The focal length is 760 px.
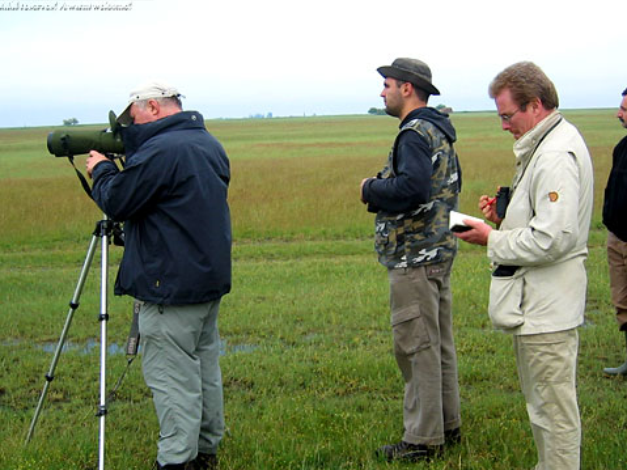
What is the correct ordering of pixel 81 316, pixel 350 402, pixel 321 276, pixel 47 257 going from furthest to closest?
1. pixel 47 257
2. pixel 321 276
3. pixel 81 316
4. pixel 350 402

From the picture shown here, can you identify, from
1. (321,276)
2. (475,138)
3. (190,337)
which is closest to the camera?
(190,337)

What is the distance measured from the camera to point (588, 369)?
22.1 feet

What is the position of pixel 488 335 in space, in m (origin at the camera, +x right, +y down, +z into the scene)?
(1.78, 1.02, 7.69)

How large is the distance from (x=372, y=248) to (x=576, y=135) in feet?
33.0

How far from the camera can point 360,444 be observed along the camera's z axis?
497cm

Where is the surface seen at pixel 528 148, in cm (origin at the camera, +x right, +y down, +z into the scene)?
(107, -43, 376)

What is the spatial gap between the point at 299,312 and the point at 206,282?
4715 mm

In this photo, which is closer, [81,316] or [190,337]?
[190,337]

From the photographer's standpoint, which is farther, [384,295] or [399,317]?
[384,295]

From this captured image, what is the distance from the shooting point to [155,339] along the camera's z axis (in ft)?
14.2

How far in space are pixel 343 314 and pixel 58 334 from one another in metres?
3.15

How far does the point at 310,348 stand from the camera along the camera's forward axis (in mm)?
7457

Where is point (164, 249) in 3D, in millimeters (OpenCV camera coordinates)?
(-835, 81, 4267)

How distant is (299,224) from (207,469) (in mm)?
11843

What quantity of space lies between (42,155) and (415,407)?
5629cm

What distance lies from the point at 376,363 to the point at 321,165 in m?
28.0

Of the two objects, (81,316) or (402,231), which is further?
(81,316)

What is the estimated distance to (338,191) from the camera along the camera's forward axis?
70.8 ft

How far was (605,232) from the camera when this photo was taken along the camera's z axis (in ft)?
48.1

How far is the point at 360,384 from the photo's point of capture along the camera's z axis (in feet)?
21.0

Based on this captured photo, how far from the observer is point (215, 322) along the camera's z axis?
463 cm

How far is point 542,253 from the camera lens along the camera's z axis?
11.7ft
